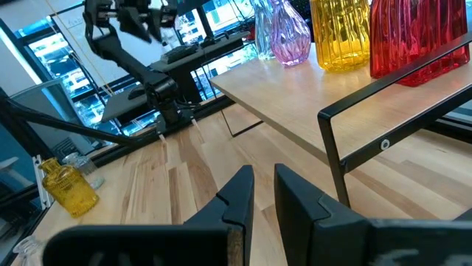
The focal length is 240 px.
(1) Bucketing x into two bins where bin 0 is the right half, which does the red vase located at (x=415, y=25) fall in, column 1 or column 0?
Solution: Column 0.
(2) From the camera's view, which way would the red vase located at (x=415, y=25) have to be slid to move it away from the gripper, left or right?
Solution: Right.
(3) Which statement about distance from the camera is false: the red vase located at (x=415, y=25) is nearer or the ribbed purple vase located at (x=290, y=37) is nearer?
Solution: The ribbed purple vase is nearer.
(4) If a sonar at the camera pinged, whose echo would come back last, the ribbed purple vase located at (x=290, y=37) or the red vase located at (x=415, y=25)?
Solution: The ribbed purple vase.
